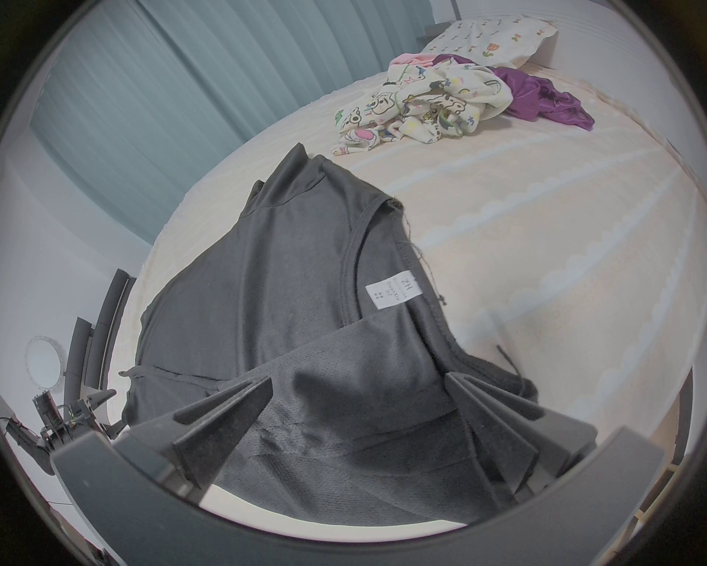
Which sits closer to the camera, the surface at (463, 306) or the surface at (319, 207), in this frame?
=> surface at (463, 306)
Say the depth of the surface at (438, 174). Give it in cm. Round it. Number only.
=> 17
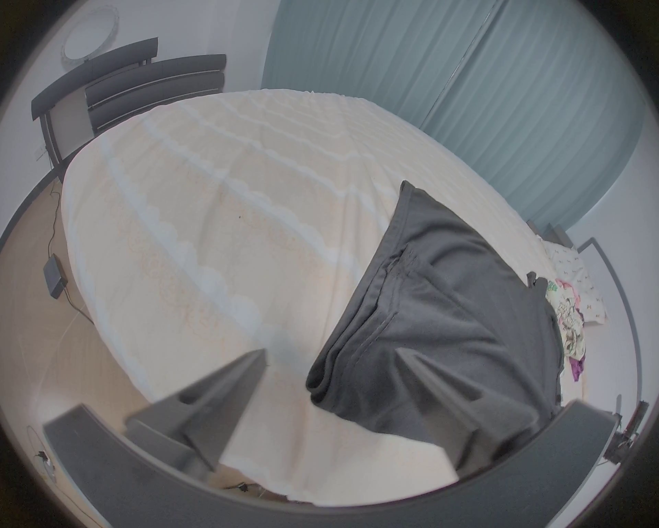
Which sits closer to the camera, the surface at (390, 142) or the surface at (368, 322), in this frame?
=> surface at (368, 322)
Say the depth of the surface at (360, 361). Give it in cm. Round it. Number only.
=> 10
